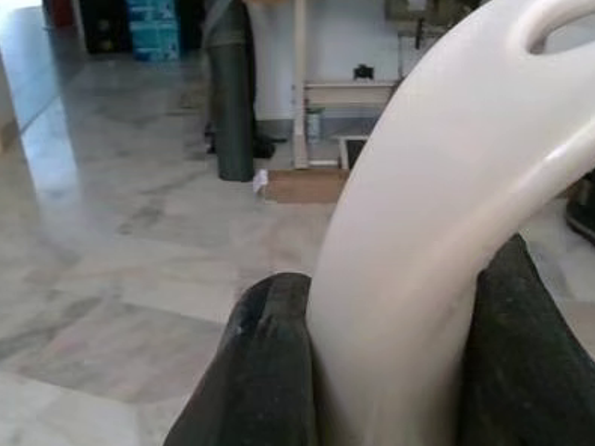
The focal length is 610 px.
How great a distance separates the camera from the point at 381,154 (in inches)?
2.69

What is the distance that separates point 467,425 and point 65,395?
1.28m

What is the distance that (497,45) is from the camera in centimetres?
6.9

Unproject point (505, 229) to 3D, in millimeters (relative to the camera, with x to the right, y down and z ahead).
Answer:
(21, 1, 62)

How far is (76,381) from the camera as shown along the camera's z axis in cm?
124.3

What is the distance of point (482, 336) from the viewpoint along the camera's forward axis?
0.07m

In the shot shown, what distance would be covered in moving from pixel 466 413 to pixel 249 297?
0.03 m

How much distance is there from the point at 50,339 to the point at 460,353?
1.45 metres

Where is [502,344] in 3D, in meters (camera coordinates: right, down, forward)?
(0.022, 0.013, 0.065)

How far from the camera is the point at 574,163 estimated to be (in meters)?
0.06

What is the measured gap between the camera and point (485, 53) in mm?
69

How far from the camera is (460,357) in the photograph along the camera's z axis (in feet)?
0.23

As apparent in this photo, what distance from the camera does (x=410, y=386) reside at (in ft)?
0.23

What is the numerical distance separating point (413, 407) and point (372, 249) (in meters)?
0.02

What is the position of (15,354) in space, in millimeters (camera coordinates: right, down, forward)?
(-629, 294, 1319)

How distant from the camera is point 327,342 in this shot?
71mm
